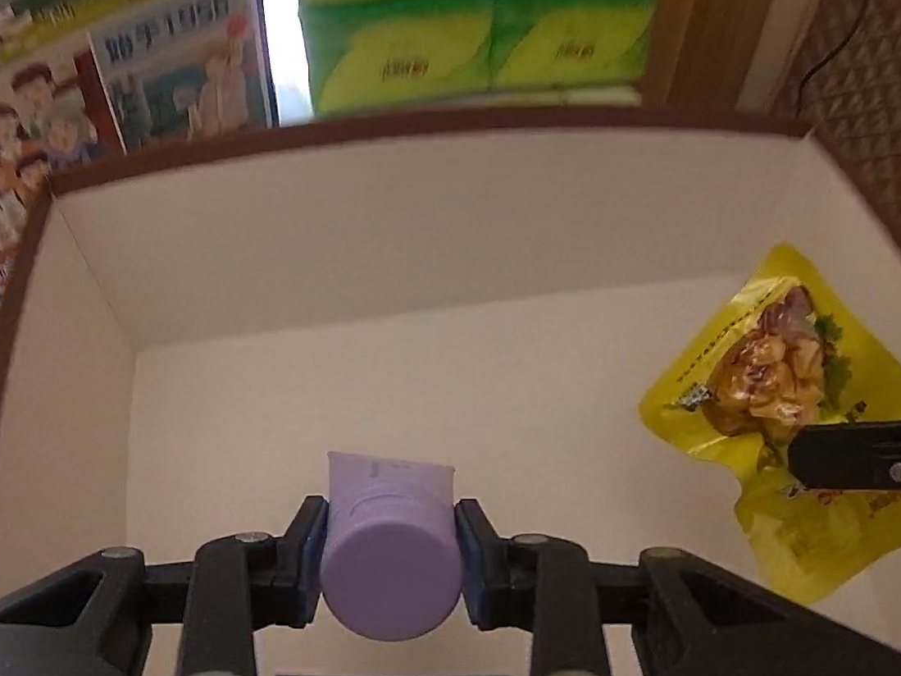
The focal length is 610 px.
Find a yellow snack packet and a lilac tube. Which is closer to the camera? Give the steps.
Yellow snack packet: at (782, 360), depth ≈ 16.5 cm
Lilac tube: at (390, 567), depth ≈ 10.9 cm
Depths: 10.9 < 16.5
Answer: lilac tube
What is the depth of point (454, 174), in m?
0.234
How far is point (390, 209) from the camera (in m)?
0.244
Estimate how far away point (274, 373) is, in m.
0.285
